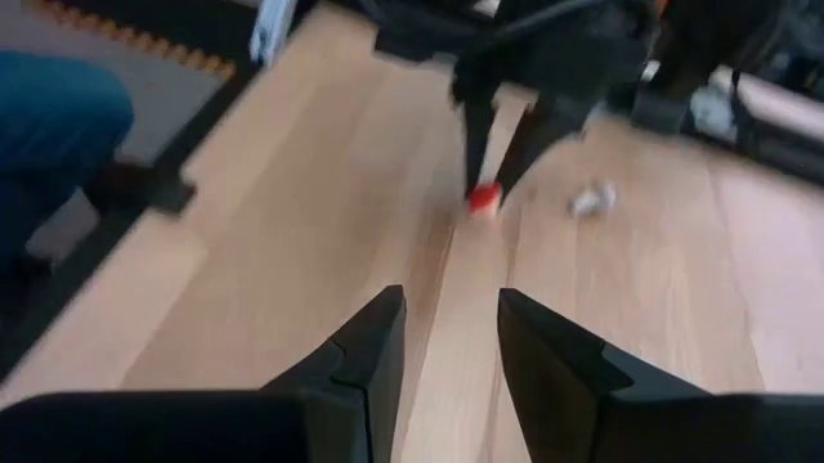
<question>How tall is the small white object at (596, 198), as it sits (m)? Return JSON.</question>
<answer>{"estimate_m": 0.023}</answer>
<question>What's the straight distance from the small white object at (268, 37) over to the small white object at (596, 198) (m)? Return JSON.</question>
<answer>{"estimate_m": 0.298}</answer>
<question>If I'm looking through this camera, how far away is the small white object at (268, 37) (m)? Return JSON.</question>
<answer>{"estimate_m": 0.346}</answer>
